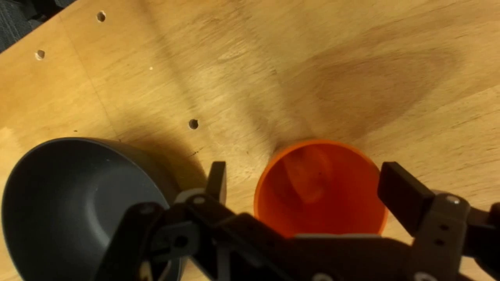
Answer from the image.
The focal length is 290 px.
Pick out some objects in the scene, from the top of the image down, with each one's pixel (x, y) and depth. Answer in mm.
orange cup: [315, 186]; 248 mm
dark gray bowl: [64, 201]; 292 mm

